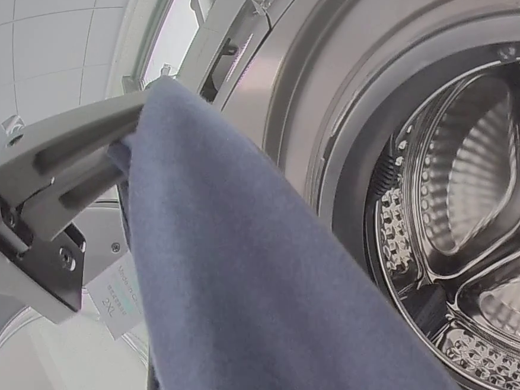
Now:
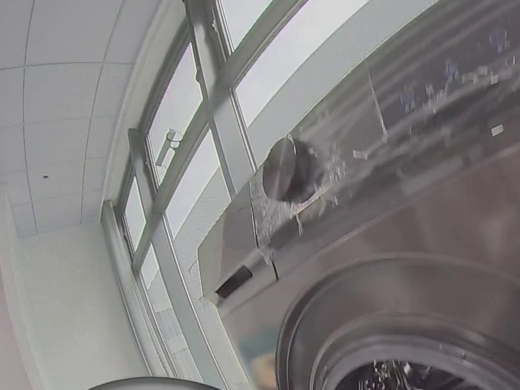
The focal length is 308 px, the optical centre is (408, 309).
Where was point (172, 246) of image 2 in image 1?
hidden
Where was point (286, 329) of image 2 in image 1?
[277, 104]
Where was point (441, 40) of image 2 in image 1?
out of view
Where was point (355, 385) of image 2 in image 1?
[370, 206]
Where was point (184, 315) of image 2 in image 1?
hidden
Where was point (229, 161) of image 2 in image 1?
hidden
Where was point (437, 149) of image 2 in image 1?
out of view
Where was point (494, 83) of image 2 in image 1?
out of view
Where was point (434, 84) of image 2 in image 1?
out of view
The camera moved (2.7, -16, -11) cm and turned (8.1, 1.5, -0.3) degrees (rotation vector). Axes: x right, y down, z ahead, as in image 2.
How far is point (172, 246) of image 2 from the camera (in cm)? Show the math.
In image 1: hidden, so can't triangulate
Estimated depth ≈ 222.6 cm
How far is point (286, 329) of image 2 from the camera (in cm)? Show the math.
In image 1: (277, 104)
Lens distortion: too large to triangulate
Estimated depth ≈ 34.1 cm
